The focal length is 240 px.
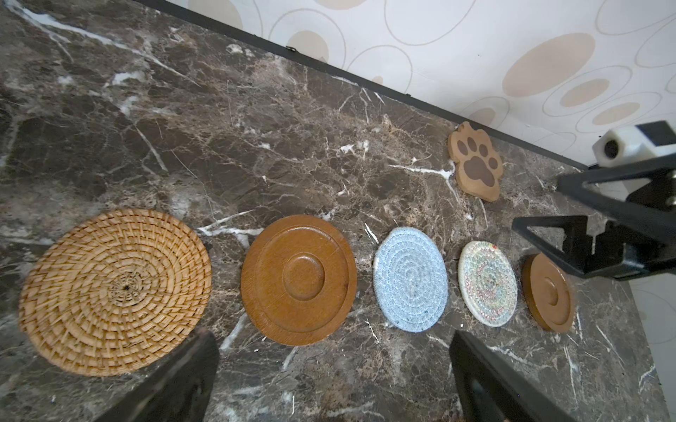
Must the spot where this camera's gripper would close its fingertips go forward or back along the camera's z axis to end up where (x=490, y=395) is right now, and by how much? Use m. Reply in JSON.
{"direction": "back", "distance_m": 0.021}

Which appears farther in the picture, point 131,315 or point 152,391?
point 131,315

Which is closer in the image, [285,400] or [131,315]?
[131,315]

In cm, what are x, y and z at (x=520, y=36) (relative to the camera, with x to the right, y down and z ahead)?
(24.2, -21.4, 31.0)

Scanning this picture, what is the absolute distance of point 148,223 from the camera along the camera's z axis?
0.609 feet

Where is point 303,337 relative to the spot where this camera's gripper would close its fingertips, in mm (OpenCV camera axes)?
(-27, 52, 112)

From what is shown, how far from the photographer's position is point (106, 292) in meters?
0.166

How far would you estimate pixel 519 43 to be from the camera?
319mm

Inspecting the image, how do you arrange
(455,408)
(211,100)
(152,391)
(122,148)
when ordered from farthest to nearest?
(455,408) → (211,100) → (122,148) → (152,391)

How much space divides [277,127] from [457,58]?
0.278 metres

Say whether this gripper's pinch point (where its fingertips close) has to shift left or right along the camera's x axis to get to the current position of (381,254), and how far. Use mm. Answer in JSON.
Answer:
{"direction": "right", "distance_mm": 51}

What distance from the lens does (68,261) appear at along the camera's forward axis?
162mm

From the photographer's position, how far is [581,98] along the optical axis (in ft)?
1.336

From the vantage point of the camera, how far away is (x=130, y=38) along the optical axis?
21.9cm

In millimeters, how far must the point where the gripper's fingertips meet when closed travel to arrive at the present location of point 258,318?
124

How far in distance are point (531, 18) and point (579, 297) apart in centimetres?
42.1

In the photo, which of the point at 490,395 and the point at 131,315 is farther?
the point at 131,315

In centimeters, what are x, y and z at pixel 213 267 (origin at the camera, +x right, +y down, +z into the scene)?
(-10.3, 4.5, 20.1)

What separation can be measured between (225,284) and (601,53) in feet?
1.806

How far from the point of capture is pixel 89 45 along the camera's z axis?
0.204 metres

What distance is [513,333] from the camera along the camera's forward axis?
325 mm

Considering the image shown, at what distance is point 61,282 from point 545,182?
67.3 centimetres

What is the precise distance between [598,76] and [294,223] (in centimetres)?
51.1

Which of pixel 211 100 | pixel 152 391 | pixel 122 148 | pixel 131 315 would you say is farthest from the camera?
pixel 211 100

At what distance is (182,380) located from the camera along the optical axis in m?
0.073

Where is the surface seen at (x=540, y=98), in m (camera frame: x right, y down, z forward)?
(0.352, -0.181, 0.407)

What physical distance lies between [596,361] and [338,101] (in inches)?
22.00
